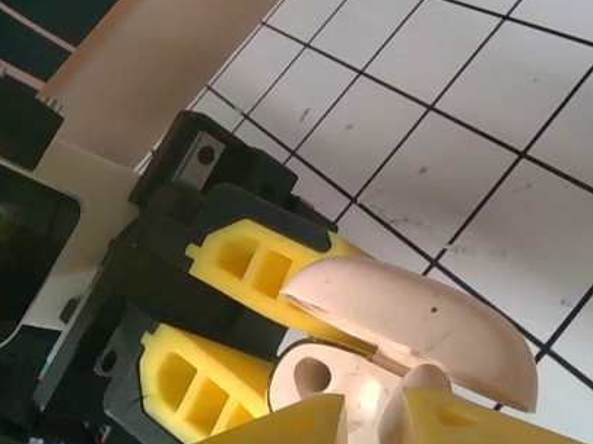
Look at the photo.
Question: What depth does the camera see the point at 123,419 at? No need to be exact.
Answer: 15 centimetres

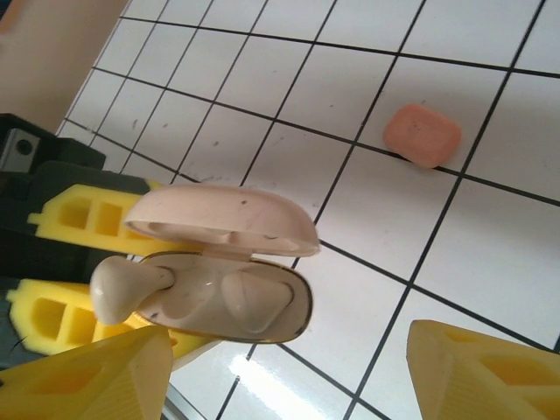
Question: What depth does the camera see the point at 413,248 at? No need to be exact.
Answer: 29 centimetres

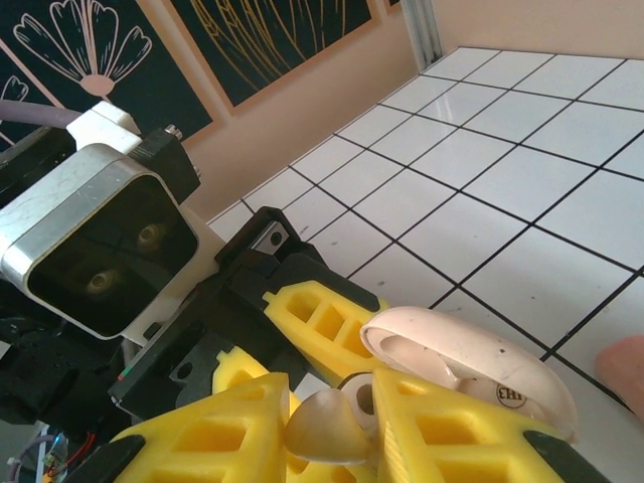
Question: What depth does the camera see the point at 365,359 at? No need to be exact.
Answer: 12 centimetres

